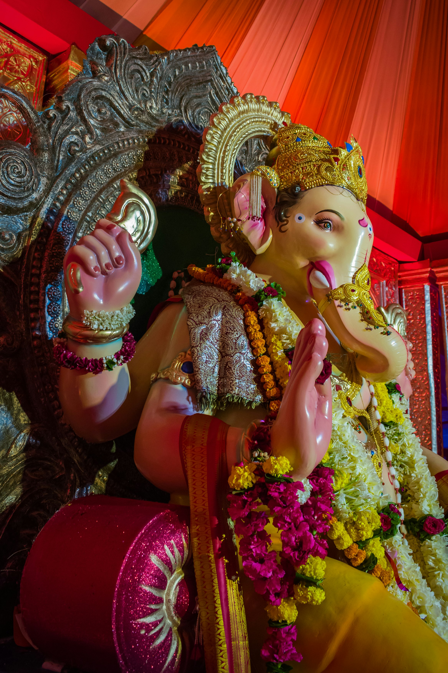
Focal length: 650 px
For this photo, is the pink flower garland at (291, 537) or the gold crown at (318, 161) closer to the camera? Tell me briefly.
Going with the pink flower garland.
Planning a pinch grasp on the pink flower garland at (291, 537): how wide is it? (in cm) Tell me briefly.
I'd put it at 17 cm.
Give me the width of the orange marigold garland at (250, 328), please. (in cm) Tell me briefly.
Roughly 4 cm.
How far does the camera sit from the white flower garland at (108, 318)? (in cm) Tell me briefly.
The depth is 145 cm.
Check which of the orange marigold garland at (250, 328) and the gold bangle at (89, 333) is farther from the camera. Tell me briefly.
The orange marigold garland is further away.
